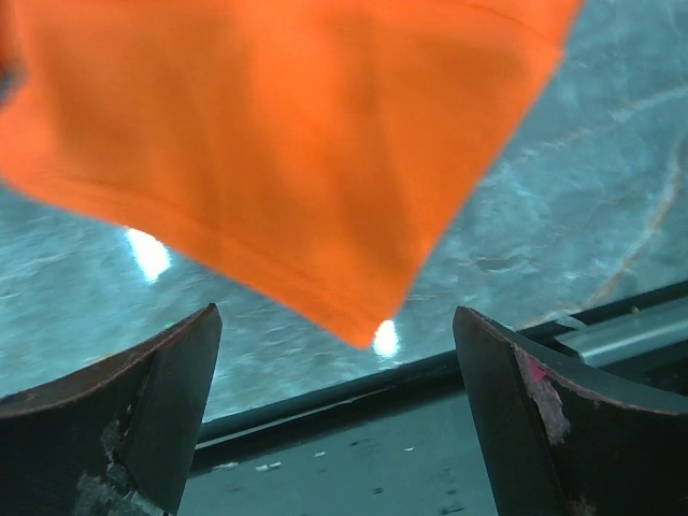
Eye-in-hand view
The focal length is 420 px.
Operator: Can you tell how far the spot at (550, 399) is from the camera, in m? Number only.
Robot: 0.083
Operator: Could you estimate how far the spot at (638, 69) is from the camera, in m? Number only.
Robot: 0.171
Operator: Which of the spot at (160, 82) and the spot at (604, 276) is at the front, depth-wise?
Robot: spot at (160, 82)
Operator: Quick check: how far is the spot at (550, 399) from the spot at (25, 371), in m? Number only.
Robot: 0.181
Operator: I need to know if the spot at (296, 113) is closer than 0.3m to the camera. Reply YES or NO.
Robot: YES
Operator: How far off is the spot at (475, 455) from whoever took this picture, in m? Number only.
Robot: 0.203
